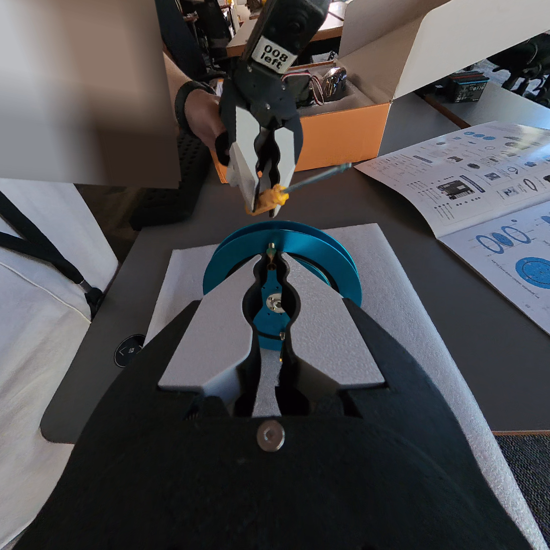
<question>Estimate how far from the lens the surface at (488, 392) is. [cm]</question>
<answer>approximately 17.8 cm</answer>
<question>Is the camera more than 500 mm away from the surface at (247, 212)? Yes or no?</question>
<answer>no</answer>
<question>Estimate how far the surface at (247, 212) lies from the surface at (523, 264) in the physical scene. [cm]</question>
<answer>approximately 29.3 cm</answer>
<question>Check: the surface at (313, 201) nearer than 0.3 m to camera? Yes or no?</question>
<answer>no</answer>
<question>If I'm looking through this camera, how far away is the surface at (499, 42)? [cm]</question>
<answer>approximately 31.2 cm</answer>
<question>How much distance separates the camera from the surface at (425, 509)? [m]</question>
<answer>approximately 0.041 m</answer>
